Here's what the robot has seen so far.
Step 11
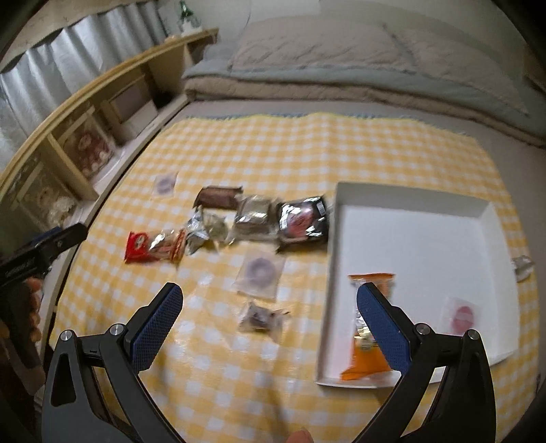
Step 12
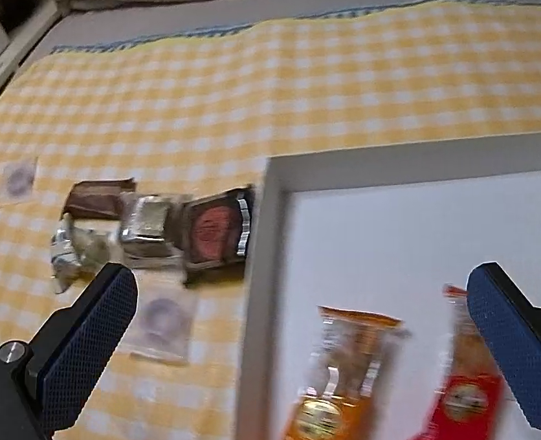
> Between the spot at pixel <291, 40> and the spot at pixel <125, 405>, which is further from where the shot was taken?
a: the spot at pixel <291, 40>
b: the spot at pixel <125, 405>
a
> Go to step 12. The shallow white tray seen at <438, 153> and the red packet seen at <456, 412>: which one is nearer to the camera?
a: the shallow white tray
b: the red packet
b
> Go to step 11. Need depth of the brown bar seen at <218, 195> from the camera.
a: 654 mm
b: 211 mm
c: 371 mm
c
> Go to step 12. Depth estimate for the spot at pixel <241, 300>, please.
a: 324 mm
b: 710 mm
a
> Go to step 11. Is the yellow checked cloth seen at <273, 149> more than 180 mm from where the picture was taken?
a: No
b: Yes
b
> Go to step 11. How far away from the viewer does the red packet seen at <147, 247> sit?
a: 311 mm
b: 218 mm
a
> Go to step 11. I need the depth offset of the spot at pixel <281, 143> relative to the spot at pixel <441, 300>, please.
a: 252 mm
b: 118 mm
a
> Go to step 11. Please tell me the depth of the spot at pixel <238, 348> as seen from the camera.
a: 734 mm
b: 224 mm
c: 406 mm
b
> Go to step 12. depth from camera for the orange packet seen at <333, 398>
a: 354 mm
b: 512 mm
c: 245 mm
c
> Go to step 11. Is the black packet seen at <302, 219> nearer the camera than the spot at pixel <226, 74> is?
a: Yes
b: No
a
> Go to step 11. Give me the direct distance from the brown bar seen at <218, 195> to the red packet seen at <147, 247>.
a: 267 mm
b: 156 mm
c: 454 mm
b
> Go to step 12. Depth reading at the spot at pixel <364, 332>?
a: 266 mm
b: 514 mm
a
